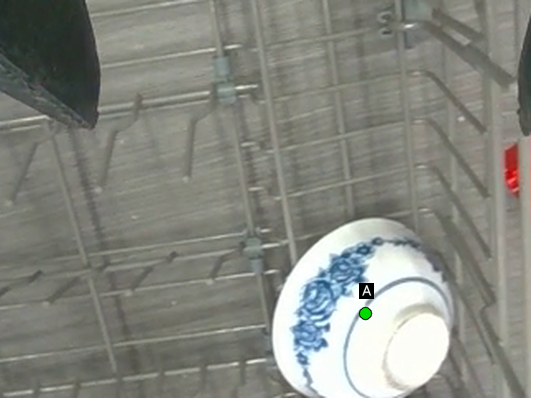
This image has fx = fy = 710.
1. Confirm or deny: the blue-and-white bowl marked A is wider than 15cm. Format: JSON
{"answer": false}
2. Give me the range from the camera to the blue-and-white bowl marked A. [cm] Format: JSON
{"answer_cm": 38.2}
